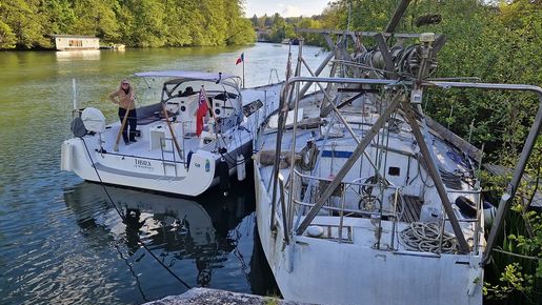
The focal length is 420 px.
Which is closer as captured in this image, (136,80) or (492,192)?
(492,192)

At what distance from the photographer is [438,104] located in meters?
12.2

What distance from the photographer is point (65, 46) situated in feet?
160

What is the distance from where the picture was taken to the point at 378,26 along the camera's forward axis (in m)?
18.5

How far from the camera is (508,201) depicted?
3777 mm

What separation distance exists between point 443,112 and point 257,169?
6148mm

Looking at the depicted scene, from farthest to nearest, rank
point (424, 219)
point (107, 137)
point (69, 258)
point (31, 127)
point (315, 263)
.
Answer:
point (31, 127)
point (107, 137)
point (69, 258)
point (424, 219)
point (315, 263)

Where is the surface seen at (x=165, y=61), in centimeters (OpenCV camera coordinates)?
(-1070, -926, 4256)

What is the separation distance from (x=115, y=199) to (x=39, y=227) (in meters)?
1.72

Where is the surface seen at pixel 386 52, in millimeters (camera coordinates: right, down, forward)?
(1024, -889, 3733)

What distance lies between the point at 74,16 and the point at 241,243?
2254 inches

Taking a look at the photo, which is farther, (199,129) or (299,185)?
(199,129)

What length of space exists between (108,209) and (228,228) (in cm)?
263

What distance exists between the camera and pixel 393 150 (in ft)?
22.5

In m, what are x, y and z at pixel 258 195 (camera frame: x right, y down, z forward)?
(-0.23, 0.76, 7.53)

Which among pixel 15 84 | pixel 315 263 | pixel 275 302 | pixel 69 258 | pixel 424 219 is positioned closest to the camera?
pixel 275 302

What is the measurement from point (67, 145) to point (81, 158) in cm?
40

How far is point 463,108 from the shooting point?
935 cm

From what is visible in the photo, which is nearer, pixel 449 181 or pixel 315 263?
pixel 315 263

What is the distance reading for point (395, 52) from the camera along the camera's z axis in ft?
14.6

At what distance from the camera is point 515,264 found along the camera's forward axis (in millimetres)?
4350

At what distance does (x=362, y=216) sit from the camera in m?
6.40

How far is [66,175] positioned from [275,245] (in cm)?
743
